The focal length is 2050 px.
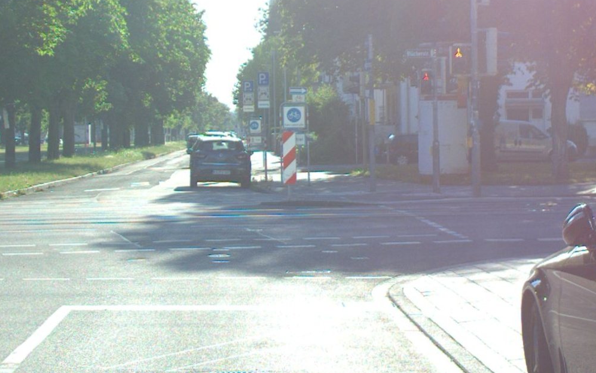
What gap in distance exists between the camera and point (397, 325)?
16.6 meters

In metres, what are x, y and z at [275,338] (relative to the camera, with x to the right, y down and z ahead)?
(-0.16, 1.12, 15.31)

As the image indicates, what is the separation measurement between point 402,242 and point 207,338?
12.0 meters

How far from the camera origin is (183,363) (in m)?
13.3

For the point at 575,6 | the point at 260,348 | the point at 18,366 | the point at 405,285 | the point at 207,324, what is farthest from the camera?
the point at 575,6

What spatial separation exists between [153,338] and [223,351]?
1.02m

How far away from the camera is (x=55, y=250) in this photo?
25.8 meters

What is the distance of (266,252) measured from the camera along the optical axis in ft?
83.0

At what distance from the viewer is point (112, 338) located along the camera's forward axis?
49.3ft

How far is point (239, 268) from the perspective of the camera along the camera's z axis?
22924 mm

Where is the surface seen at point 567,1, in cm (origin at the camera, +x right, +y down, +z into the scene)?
(683, -465, 5211)

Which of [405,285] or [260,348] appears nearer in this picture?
[260,348]

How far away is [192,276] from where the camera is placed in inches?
856

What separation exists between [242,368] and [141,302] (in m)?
5.38

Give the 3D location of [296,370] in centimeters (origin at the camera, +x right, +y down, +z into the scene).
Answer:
(-1, 116, 1298)

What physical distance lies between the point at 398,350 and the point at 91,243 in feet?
42.0

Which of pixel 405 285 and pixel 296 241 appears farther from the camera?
pixel 296 241

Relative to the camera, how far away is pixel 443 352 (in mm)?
14548

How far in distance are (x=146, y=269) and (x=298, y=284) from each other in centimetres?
263

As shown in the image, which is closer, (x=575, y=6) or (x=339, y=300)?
(x=339, y=300)

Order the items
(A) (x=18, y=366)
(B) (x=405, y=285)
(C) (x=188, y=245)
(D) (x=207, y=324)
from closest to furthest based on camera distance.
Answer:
(A) (x=18, y=366)
(D) (x=207, y=324)
(B) (x=405, y=285)
(C) (x=188, y=245)

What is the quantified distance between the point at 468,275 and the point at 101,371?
9.35 m

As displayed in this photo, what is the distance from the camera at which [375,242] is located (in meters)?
27.0
